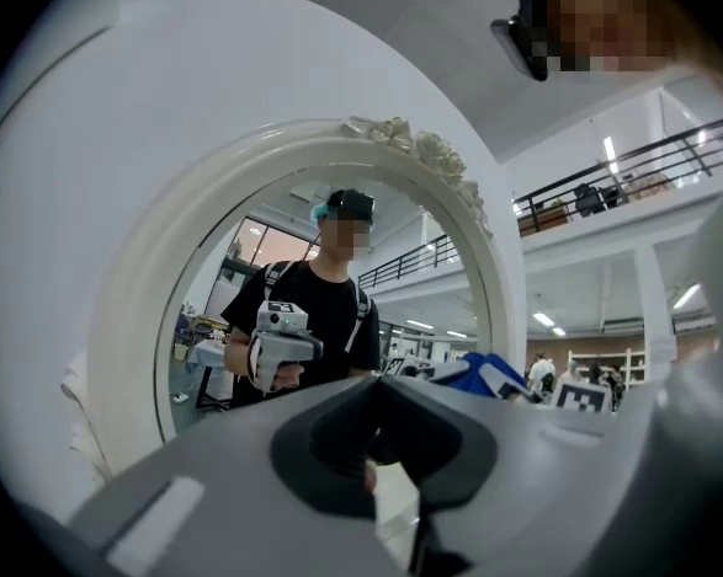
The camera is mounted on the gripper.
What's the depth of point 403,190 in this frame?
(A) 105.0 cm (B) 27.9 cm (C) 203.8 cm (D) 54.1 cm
(B)
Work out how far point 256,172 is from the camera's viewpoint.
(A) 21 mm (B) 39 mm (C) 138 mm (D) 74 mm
(C)
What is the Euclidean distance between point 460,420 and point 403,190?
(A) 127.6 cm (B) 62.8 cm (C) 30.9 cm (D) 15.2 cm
(C)
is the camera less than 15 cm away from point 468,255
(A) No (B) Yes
(A)
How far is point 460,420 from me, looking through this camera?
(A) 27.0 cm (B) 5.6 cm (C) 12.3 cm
(B)
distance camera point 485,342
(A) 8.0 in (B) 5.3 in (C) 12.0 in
(C)
